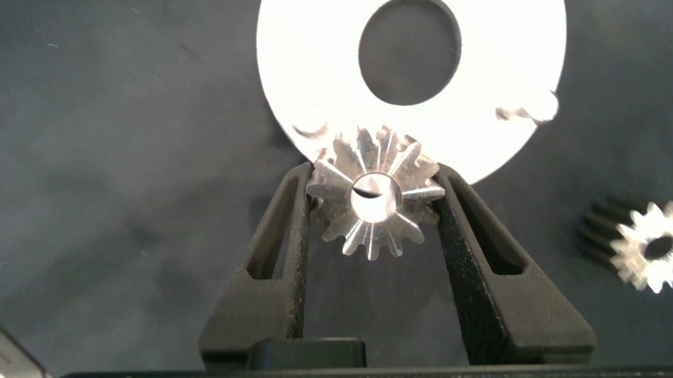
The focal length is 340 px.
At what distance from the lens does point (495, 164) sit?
0.166m

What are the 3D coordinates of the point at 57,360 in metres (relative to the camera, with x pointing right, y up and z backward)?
(-0.175, -0.106, -0.209)

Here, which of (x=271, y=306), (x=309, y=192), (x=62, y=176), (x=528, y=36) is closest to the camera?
(x=271, y=306)

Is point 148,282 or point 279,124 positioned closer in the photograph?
point 279,124

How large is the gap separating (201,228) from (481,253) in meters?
0.151

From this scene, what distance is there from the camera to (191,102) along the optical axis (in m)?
0.170

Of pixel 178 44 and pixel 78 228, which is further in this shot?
pixel 78 228

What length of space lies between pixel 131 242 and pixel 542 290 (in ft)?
0.649

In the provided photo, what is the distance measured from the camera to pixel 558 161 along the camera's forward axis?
0.170 meters

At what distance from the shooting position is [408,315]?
19.3 centimetres

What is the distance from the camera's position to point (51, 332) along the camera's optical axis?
0.204 m

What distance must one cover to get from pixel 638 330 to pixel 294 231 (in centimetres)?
21.6

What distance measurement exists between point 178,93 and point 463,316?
161mm

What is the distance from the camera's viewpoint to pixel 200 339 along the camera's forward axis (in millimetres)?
65

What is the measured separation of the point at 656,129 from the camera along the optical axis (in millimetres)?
165

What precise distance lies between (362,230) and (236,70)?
0.109 metres

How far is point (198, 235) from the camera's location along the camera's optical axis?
0.187 metres

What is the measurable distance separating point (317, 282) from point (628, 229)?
0.153m

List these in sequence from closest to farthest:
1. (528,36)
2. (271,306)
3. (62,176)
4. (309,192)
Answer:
(271,306), (309,192), (528,36), (62,176)

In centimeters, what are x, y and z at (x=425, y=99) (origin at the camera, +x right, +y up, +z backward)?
(4.1, 4.4, -16.5)

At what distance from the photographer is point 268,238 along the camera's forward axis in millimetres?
88

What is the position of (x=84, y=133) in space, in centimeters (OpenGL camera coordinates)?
(-13.3, 2.9, -17.5)

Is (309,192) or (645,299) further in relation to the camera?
(645,299)
